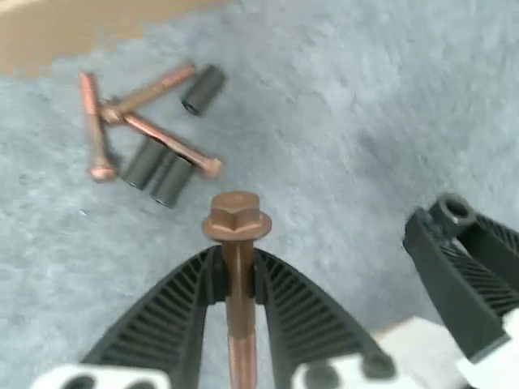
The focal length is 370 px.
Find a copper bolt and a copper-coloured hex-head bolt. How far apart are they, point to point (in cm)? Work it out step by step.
Copper bolt: pixel (101, 170), depth: about 24.4 cm
Copper-coloured hex-head bolt: pixel (114, 111), depth: about 24.8 cm
Difference in the image plane: about 4.1 cm
Depth difference = 24.8 - 24.4 = 0.4 cm
Total distance = sqrt(difference in the image plane^2 + depth difference^2) = sqrt(4.1^2 + 0.4^2) = 4.1 cm
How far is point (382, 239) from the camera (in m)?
0.305
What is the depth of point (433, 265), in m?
0.159
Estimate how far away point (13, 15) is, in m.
0.188
